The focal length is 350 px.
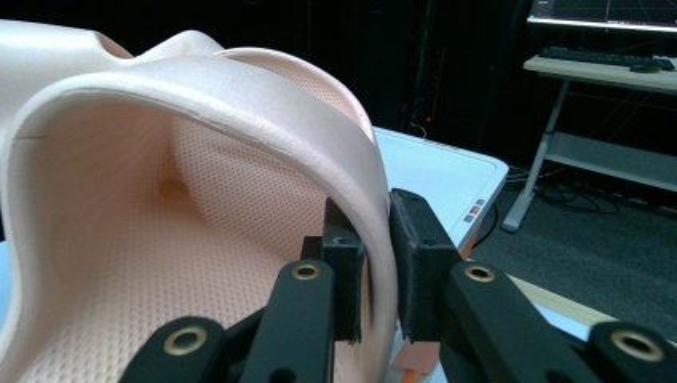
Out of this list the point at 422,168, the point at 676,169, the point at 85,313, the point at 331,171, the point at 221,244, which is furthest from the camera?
the point at 676,169

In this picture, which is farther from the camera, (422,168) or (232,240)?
(422,168)

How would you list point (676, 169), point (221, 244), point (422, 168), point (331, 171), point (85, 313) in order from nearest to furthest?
point (331, 171) → point (85, 313) → point (221, 244) → point (422, 168) → point (676, 169)

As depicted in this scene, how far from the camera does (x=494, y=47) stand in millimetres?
1411

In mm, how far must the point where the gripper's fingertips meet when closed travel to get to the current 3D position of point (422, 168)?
200

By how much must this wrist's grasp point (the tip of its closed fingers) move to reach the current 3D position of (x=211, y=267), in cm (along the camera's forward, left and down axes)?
(4.4, 6.6, 2.8)

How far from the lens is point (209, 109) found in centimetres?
7.2

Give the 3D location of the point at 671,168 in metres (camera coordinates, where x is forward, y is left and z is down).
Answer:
(1.467, -1.417, -0.098)

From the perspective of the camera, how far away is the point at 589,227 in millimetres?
1654

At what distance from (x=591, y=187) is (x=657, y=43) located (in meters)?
0.793

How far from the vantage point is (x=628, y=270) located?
140.9cm

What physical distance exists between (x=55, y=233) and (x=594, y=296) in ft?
5.359

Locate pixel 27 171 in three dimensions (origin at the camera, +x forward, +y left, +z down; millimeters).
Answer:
(87, 78, -5)

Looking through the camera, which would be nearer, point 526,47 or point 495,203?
point 526,47

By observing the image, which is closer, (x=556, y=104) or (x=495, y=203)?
(x=556, y=104)

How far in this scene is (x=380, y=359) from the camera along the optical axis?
86 mm

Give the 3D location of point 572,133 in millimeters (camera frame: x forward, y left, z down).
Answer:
(1775, -1207, -300)

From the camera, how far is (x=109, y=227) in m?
0.138

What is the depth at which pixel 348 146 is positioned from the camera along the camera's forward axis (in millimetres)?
91

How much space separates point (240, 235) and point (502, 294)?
0.132 m

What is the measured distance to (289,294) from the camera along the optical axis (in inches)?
2.50

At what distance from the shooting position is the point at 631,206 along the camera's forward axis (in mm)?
1810

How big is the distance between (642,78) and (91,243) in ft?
5.120

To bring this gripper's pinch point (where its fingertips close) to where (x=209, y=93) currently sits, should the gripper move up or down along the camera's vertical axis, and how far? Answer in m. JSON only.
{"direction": "up", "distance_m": 0.028}

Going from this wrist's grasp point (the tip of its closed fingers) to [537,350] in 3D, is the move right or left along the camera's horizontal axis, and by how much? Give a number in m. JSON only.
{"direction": "right", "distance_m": 0.020}

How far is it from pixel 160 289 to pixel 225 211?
4.7cm

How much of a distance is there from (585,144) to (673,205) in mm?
620
